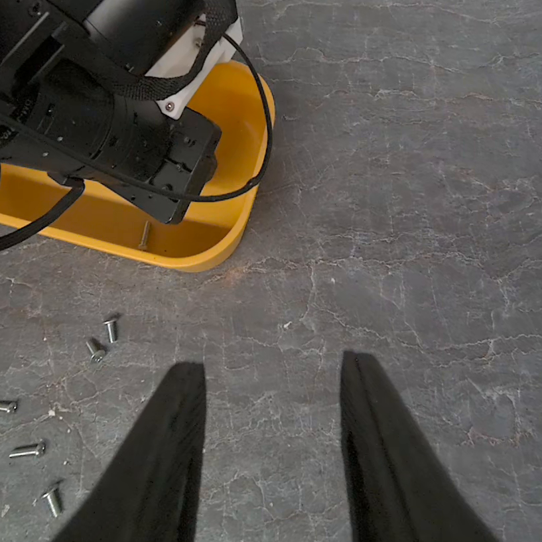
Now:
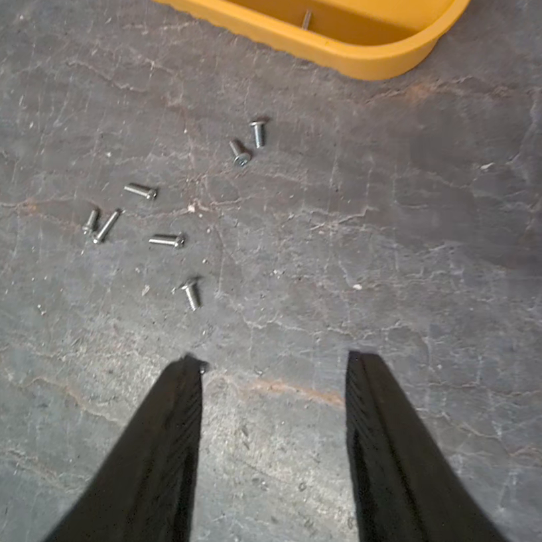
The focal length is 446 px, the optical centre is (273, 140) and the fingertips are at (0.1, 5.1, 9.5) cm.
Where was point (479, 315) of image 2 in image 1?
[295, 449]
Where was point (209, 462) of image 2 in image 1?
out of view
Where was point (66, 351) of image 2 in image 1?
out of view
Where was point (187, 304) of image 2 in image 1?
[49, 513]
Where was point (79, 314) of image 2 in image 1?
out of view
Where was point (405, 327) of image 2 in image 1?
[242, 476]
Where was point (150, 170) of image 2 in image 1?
[10, 383]
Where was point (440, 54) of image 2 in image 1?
[247, 243]
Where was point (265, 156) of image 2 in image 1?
[118, 349]
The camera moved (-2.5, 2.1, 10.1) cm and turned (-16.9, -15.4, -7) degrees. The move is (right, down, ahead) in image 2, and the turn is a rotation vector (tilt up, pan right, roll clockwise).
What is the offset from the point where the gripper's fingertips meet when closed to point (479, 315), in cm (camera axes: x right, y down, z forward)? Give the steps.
Match in image 1: (295, 449)
Lens distortion: small
Without the rotation = (295, 449) rotated by (16.9, 15.4, 7) degrees = (381, 298)
Disparity in x = 381 − 479 = -98 px
Pixels from centre = 381 − 273 = 108 px
Depth = (focal length × move right − pixels from centre × move ahead) / disparity = (446 × (-2.5) − 108 × 10.1) / (-98) = (-1115 − 1090.8) / (-98) = -2205.8 / (-98) = 22.5 cm
Right of the camera ≈ 10.5 cm
Down from the camera ≈ 8.3 cm
From the fingertips = (right, down, depth) − fingertips = (10.5, 8.3, 22.5) − (0.1, 5.1, 9.5) = (10.4, 3.2, 13.0) cm
Between the fingers? no
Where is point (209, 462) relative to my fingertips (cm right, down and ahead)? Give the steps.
Match in image 1: out of view, so can't triangulate
Depth ≈ 24.7 cm
Right of the camera ≈ -3.5 cm
Down from the camera ≈ 16.7 cm
From the fingertips = (right, down, depth) − fingertips = (-3.5, 16.7, 24.7) − (0.1, 5.1, 9.5) = (-3.6, 11.6, 15.2) cm
Between the fingers? no
